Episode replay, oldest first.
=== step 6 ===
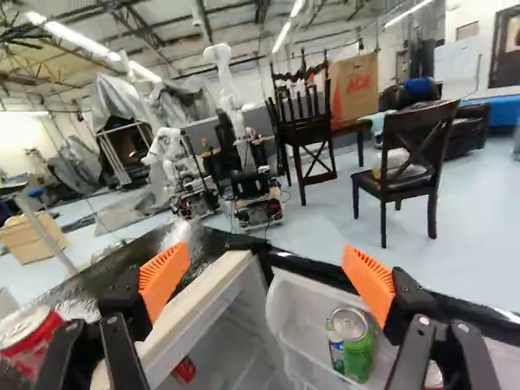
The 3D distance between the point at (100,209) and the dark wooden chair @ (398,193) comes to 496.6cm.
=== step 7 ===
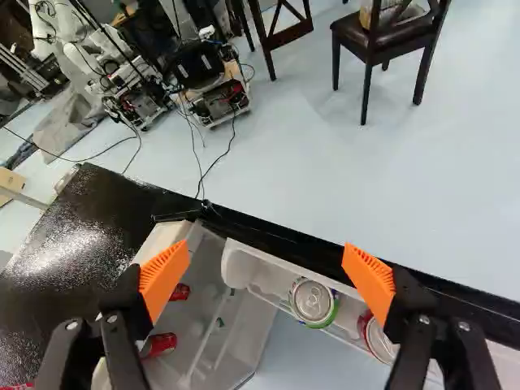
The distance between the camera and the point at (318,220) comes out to 106.7cm.
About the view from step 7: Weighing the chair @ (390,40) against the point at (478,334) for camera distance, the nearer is the point at (478,334).
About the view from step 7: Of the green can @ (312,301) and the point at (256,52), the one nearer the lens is the green can @ (312,301).
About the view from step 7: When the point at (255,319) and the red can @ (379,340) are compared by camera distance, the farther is the point at (255,319).
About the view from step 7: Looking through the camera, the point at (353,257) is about 16.4cm away.
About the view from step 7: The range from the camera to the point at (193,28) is 134.1cm.
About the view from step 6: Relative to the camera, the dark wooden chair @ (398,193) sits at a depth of 116.2cm.
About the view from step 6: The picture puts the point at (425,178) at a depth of 114.8cm.
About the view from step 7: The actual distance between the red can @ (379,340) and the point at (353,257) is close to 15.6cm.
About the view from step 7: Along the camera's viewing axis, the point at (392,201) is 99.6cm out.
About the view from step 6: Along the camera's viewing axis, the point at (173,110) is 332.8cm out.
